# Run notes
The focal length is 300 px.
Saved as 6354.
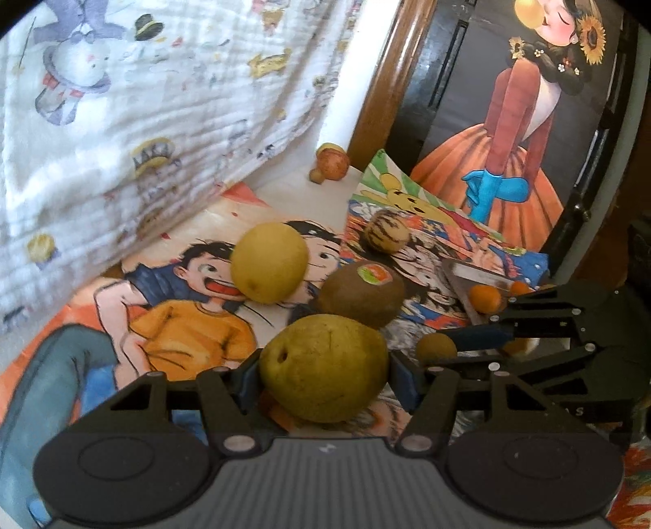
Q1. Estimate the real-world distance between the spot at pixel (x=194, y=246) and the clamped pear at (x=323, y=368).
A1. 6.9 inches.

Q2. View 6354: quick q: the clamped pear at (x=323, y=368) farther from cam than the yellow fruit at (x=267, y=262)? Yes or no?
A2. No.

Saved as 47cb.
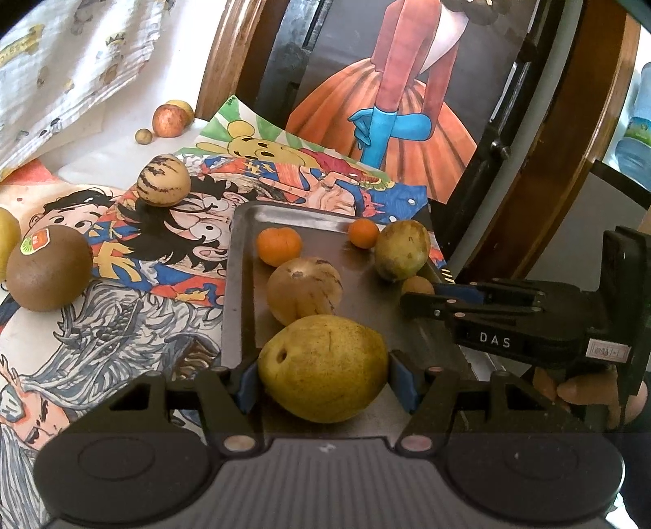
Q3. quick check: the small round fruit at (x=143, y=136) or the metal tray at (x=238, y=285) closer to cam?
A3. The metal tray.

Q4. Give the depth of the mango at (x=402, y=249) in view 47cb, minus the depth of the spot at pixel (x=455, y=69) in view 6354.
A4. -15.4 inches.

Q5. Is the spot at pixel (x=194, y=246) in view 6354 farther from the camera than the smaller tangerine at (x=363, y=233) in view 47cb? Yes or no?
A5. No.

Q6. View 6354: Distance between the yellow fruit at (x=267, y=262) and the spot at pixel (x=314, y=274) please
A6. 3.4 inches.

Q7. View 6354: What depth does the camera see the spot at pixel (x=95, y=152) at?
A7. 3.7 inches.

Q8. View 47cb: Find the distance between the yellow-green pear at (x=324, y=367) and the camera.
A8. 4.6 inches.

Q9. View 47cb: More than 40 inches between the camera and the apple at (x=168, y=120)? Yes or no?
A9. No.

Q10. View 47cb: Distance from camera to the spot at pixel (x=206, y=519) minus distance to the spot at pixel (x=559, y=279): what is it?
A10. -23.0 inches.

